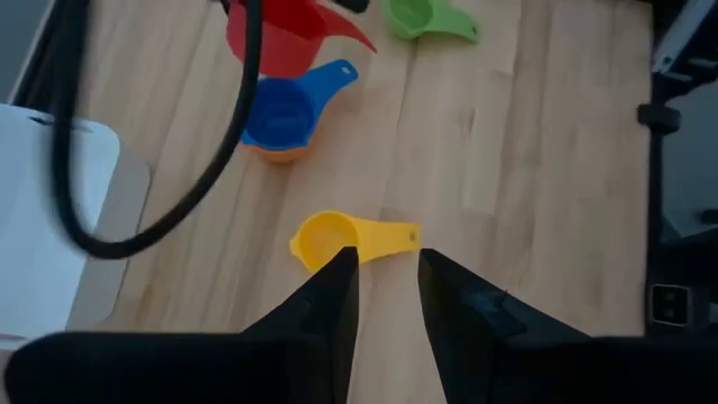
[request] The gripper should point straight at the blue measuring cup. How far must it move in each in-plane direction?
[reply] 3.5in to the left, then 1.2in up.
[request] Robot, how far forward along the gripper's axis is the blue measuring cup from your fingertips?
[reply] 12.2in.
